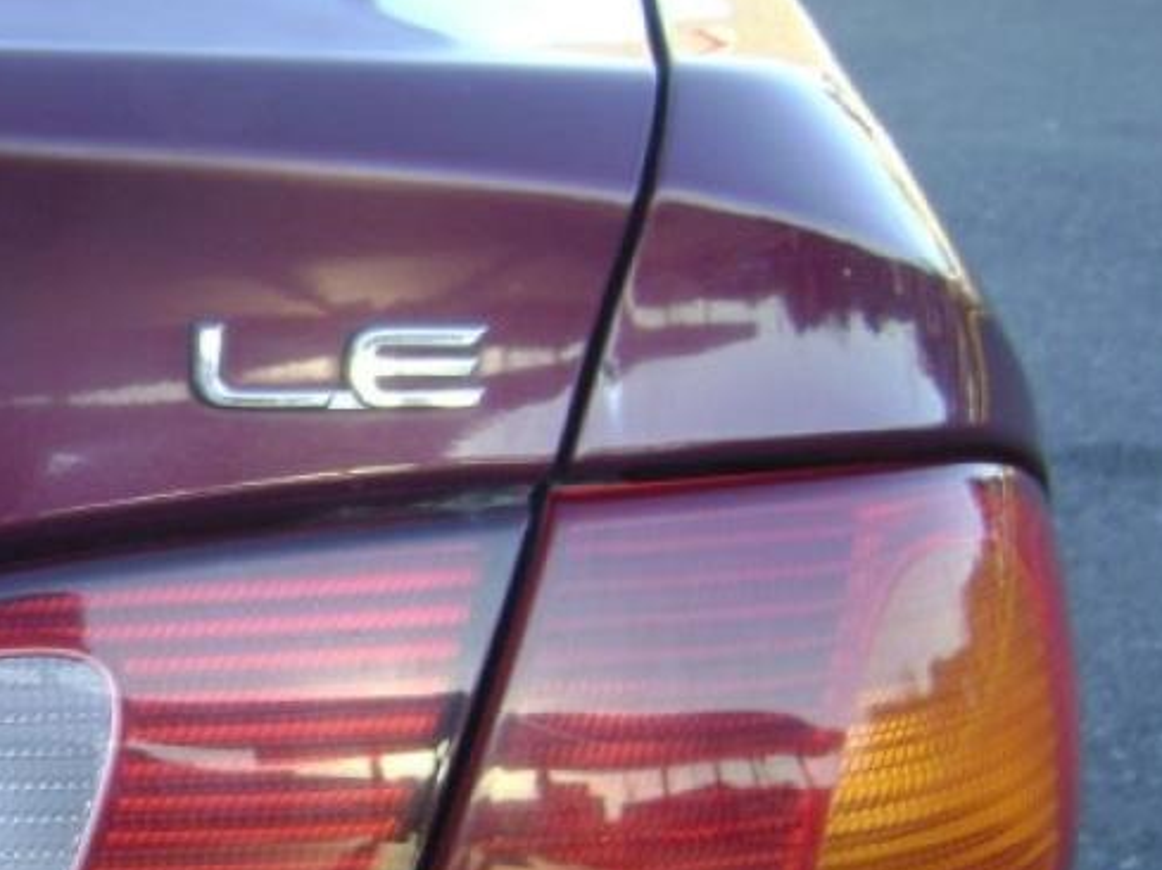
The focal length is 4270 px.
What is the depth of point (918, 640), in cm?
112.8
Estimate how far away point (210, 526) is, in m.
1.080
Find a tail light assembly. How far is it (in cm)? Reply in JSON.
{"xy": [295, 818], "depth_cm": 110.0}
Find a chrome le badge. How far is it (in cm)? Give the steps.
Location: (364, 372)
Edge pixels: (193, 379), (478, 367)
Apparent size = sqrt((478 - 193)^2 + (379 - 367)^2) = 285 px
Physical size ≈ 7.2 cm
Distance = focal length * physical size / apparent size = 4270 * 7.2 / 285 = 107.9 cm
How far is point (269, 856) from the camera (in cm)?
110.4
